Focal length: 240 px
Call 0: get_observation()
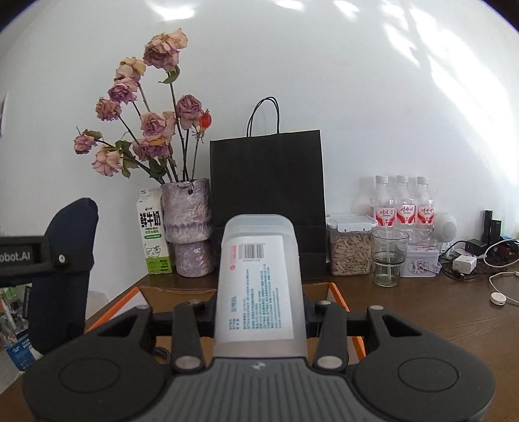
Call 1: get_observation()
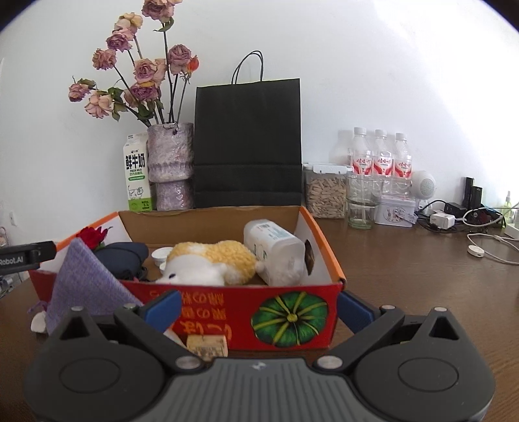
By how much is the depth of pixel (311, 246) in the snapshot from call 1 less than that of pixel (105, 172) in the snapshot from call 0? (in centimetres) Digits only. 17.4
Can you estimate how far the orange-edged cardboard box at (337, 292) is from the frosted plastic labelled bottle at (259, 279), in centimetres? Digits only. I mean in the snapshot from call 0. 25.3
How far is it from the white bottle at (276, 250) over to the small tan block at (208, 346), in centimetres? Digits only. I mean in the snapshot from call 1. 12.4
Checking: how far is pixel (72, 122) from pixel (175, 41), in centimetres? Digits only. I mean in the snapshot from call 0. 72.0
